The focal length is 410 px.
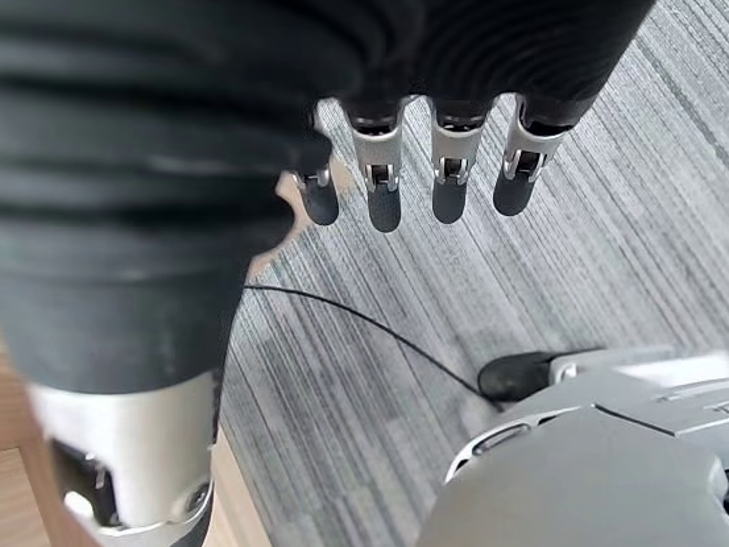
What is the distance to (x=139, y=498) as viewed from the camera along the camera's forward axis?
7.7 cm

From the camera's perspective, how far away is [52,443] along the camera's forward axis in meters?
0.072

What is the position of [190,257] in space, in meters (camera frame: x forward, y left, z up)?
(0.058, 0.024, 0.002)

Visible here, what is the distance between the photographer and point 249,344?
0.632 m

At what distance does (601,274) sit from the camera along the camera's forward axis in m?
0.522

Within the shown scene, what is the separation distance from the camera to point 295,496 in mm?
586

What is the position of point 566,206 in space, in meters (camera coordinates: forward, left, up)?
(0.543, -0.259, 0.086)

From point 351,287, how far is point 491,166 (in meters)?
0.252

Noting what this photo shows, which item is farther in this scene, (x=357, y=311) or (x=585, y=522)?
(x=357, y=311)

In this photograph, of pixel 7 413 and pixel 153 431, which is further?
pixel 7 413

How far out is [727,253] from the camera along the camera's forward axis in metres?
0.492

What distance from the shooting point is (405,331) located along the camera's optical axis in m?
0.573

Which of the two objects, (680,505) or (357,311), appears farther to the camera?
(357,311)

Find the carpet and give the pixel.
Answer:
(624, 237)

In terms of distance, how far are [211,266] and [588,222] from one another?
1.861ft

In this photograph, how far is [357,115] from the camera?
0.380 ft

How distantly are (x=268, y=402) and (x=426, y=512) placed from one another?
274 millimetres

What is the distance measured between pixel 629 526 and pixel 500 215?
50.1 cm
